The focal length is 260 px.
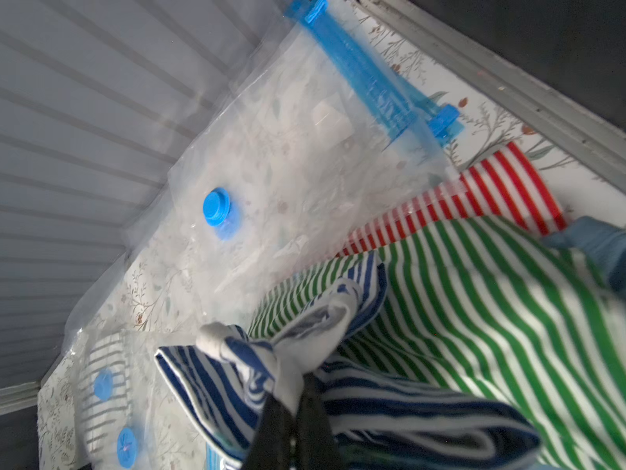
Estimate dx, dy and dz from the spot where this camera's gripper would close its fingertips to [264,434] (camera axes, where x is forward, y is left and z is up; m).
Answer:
(-0.032, 0.006, 0.004)

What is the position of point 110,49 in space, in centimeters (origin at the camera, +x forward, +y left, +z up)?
(29.9, 24.5, 21.0)

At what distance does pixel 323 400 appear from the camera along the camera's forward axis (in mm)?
107

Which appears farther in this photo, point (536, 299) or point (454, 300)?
point (454, 300)

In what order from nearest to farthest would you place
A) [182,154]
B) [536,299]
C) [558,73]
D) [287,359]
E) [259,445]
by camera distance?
[259,445] < [287,359] < [536,299] < [558,73] < [182,154]

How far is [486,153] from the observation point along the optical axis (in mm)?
233

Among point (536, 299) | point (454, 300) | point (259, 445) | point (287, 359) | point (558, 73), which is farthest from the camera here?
point (558, 73)

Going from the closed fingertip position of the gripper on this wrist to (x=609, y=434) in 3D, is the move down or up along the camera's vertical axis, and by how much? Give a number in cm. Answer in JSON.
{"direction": "down", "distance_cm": 3.4}

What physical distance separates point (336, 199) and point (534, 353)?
0.20 metres

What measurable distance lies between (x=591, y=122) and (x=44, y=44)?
1.758 feet

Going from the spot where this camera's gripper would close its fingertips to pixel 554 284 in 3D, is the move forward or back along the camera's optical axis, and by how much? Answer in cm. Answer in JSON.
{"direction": "forward", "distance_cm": 2.8}

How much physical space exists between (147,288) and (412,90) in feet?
1.64

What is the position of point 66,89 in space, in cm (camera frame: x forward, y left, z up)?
(30.2, 30.5, 16.8)

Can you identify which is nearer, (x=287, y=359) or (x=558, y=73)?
(x=287, y=359)

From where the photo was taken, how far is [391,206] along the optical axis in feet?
0.87

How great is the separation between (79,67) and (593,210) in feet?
1.69

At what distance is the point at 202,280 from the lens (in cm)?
39.2

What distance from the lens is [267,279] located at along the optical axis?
33.1cm

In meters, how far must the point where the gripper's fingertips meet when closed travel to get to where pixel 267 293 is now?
0.24

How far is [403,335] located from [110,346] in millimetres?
581

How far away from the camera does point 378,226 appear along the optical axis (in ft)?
0.85

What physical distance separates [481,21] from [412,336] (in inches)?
10.92

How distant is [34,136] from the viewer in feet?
1.04

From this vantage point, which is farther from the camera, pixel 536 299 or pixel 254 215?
pixel 254 215

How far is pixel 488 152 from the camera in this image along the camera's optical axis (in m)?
0.23

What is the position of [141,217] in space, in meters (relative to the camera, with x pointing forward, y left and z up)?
(0.493, 0.337, 0.032)

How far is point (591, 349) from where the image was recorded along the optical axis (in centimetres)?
11.9
